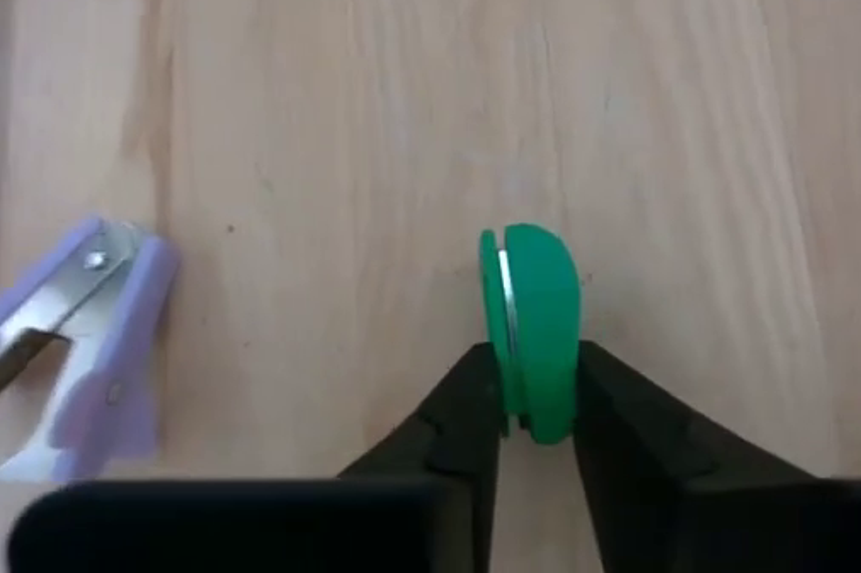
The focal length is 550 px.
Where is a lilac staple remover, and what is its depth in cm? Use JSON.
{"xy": [131, 323], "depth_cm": 11.6}
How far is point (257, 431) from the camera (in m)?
0.119
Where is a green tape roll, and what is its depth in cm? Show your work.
Location: (531, 308)
Edges: (527, 224), (542, 443)
Apparent span = sqrt((542 - 527)^2 + (443 - 224)^2) = 220 px
True span: about 3.8 cm
Distance from the camera = focal length * true span / apparent span = 550 * 3.8 / 220 = 9.5 cm
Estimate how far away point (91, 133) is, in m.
0.138
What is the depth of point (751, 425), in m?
0.105
